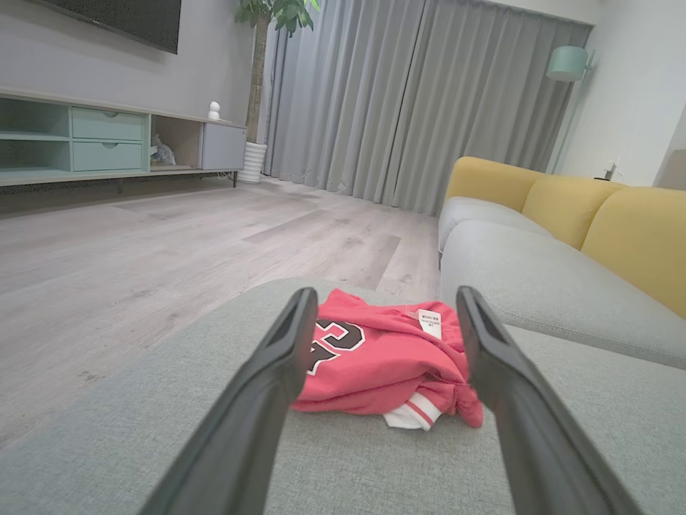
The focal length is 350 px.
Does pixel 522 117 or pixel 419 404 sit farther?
pixel 522 117

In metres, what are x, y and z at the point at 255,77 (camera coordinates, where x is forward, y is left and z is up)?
(3.081, 0.723, 1.510)

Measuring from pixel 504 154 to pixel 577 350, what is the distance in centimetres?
339.7

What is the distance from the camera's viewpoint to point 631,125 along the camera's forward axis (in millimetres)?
1865

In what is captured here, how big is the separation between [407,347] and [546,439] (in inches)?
9.12

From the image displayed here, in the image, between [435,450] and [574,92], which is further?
[574,92]

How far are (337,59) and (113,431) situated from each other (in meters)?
3.892

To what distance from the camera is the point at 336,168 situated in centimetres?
378.3

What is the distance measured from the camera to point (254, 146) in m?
3.165

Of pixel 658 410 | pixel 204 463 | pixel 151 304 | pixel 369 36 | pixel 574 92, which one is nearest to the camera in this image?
pixel 204 463

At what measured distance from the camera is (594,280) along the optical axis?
84.9 centimetres

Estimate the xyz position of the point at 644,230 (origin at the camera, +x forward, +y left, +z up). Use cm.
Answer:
(107.6, -104.0, 9.7)

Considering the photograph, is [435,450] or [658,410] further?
[658,410]

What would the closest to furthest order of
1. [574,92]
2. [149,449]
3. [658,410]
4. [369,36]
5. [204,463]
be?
[204,463]
[149,449]
[658,410]
[574,92]
[369,36]

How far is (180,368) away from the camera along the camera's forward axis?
1.030 feet

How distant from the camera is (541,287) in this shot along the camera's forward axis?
0.721m

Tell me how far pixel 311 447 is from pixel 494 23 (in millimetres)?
3952

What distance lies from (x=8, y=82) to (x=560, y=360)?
2.342 meters

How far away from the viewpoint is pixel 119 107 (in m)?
1.808

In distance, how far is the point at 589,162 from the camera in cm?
230.8

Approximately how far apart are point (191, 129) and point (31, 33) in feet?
2.944

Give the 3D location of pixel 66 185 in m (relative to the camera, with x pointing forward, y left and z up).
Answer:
(2.152, 1.566, 0.408)

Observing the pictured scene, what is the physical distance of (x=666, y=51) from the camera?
1666 mm
